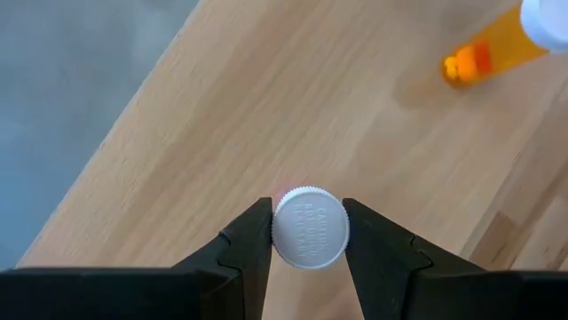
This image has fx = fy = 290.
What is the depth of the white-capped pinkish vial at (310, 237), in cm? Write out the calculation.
True span ≈ 2.7 cm
Endpoints: (310, 186), (310, 268)
Apparent span = 268 - 186 = 82 px
Distance from the camera = focal length × true span / apparent span = 290 × 2.7 / 82 = 9.5 cm
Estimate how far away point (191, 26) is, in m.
0.157
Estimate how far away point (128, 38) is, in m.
1.030
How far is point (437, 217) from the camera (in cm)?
15.7
